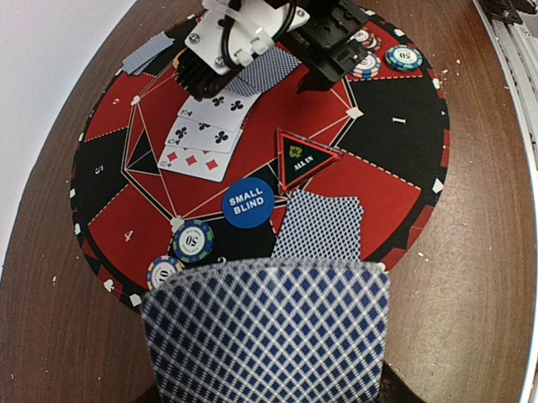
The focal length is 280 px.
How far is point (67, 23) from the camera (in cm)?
37.4
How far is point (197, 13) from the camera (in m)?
0.39
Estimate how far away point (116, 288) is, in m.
0.26
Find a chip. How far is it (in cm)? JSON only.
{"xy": [193, 238], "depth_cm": 24.7}
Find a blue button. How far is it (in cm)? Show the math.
Pixel: (249, 201)
Endpoints: (223, 203), (274, 203)
Size in the image = 274 - 223 = 51 px
Real size: about 4.8 cm
Depth = focal length * real size / size in the image = 280 * 4.8 / 51 = 26.4 cm
